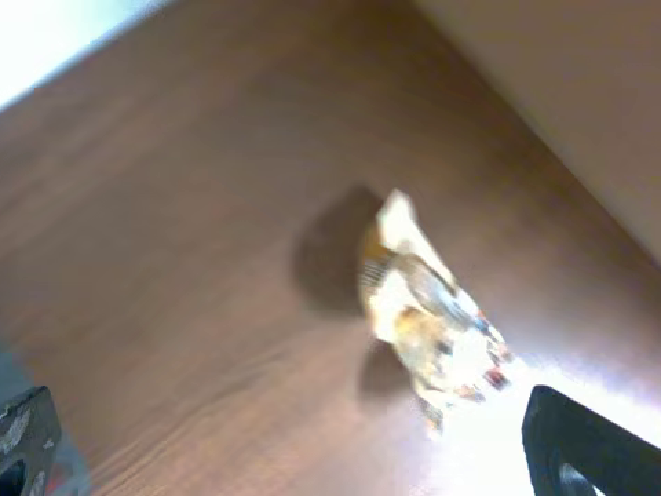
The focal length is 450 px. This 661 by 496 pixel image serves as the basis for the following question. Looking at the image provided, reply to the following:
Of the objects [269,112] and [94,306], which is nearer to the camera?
[94,306]

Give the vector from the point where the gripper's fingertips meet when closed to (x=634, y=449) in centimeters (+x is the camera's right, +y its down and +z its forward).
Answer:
(5.4, -0.4, -2.4)

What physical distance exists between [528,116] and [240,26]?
0.358 meters

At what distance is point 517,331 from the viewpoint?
491mm

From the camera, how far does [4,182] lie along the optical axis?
0.472 meters

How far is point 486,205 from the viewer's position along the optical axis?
0.516m

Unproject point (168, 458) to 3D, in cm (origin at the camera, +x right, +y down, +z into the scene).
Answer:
(-16.2, 21.0, 43.4)

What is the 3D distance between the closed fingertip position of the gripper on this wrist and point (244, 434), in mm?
391

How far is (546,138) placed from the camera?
20.98 inches

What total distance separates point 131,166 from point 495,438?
486mm

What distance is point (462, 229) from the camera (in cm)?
50.8

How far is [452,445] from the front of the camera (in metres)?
0.462

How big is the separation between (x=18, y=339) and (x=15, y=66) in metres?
0.290

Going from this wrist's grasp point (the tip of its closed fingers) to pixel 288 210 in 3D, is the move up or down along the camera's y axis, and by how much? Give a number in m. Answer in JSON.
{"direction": "up", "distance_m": 0.077}

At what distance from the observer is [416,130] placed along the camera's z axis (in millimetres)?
526

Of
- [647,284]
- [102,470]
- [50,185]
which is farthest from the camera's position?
[647,284]

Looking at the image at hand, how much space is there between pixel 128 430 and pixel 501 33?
0.572 meters

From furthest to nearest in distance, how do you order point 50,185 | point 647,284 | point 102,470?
point 647,284
point 50,185
point 102,470

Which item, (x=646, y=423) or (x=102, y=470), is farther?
(x=646, y=423)

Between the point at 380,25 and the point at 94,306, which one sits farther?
the point at 380,25

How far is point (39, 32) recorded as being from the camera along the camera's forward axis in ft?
1.412

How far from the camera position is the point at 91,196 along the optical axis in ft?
1.569

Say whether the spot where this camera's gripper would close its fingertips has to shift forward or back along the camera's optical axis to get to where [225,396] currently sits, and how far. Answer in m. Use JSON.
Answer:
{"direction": "forward", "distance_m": 0.356}

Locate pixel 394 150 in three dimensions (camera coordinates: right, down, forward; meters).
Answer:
(0.072, -0.111, 0.519)

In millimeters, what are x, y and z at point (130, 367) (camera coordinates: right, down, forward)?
(-208, 124, 448)

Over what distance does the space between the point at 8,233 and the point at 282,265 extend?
0.305m

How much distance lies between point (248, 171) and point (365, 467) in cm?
33.5
